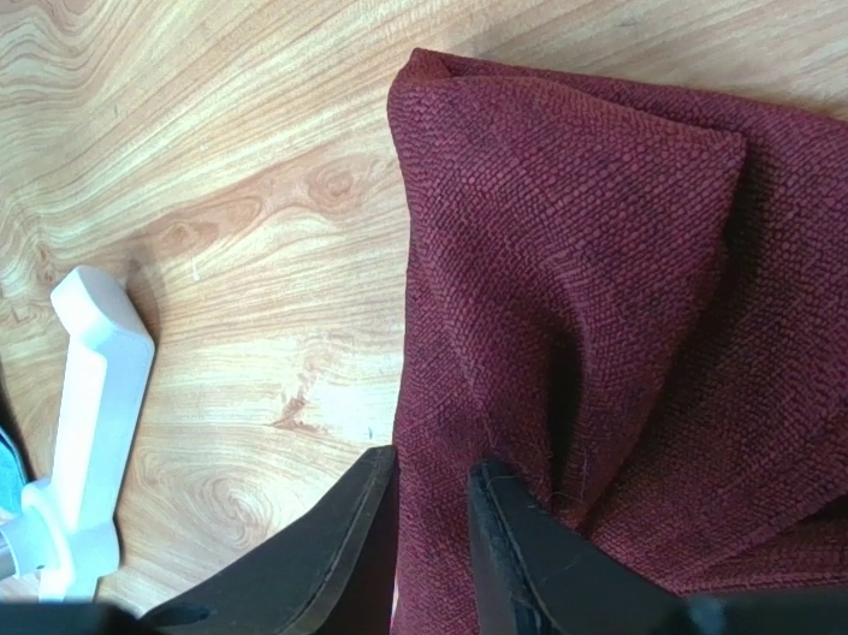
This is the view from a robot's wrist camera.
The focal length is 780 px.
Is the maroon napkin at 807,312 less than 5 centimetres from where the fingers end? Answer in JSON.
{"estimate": false}
